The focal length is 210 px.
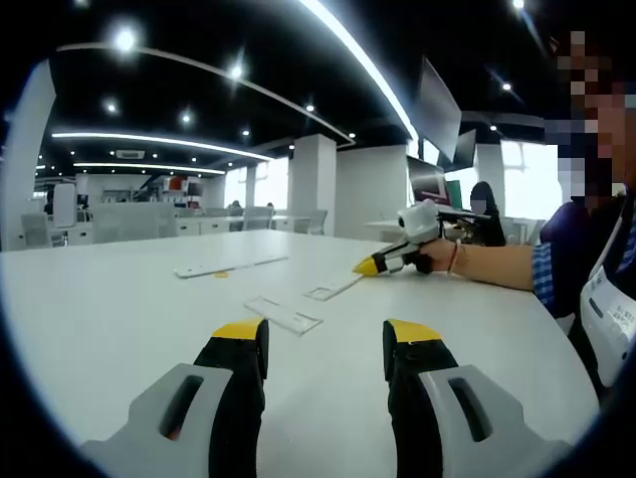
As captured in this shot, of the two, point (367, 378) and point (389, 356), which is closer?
point (389, 356)

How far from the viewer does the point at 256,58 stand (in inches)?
76.06

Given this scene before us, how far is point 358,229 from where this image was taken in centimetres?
498.7

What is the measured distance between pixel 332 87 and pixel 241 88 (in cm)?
143.0

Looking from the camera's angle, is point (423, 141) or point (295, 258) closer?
point (295, 258)

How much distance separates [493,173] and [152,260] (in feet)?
18.132

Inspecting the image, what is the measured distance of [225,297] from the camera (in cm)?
29.0

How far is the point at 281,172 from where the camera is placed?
5.826 m

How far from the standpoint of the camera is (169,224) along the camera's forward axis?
36.25 inches

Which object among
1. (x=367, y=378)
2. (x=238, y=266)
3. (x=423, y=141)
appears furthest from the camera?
(x=423, y=141)

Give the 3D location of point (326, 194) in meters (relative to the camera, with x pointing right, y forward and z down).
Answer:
(0.166, 4.393, -0.923)

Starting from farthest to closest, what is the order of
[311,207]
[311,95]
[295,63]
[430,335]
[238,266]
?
[311,207]
[311,95]
[295,63]
[238,266]
[430,335]

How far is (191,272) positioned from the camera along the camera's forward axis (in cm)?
37.8

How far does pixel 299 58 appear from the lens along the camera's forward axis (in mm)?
2029

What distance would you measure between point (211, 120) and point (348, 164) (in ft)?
11.214

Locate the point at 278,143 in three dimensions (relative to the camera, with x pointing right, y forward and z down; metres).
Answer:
(-0.963, 4.764, -2.313)

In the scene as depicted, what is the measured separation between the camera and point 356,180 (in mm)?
5030

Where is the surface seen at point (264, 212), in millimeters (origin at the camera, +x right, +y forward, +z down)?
(-740, 2887, -361)

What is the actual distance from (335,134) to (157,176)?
5.158 m

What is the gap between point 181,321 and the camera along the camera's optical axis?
0.677 ft

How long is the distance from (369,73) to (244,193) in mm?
5046

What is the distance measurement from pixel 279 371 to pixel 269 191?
616.6cm

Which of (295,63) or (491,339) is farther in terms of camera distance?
(295,63)
